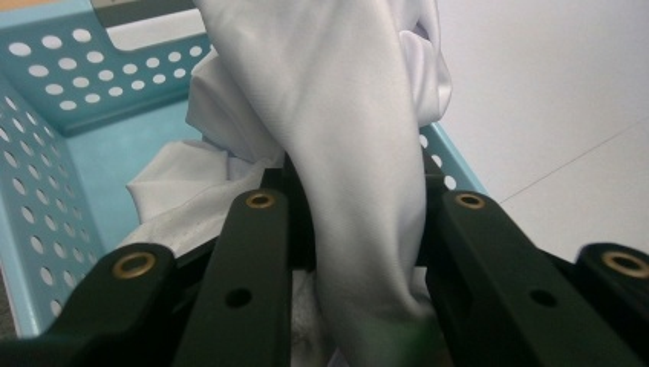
<question>Work out how far the point at pixel (x=345, y=153) is from the spot at pixel (x=251, y=230).</question>
<answer>28 millimetres</answer>
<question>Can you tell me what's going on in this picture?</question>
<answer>A black gripper is holding up a piece of shiny white fabric over a light blue basket with round holes.</answer>
<question>Which one is more distant from the lens: the point at pixel (x=553, y=100) or the point at pixel (x=345, y=153)?</question>
<answer>the point at pixel (x=553, y=100)</answer>
<question>From where this photo was taken, how far away is the basket at pixel (x=48, y=175)?</question>
<answer>187 millimetres</answer>
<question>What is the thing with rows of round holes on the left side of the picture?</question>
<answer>a light blue plastic basket</answer>
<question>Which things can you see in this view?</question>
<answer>white fabric, a light blue basket, black gripper fingers, a pale surface</answer>
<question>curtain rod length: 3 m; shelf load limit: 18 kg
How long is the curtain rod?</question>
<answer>3 m</answer>
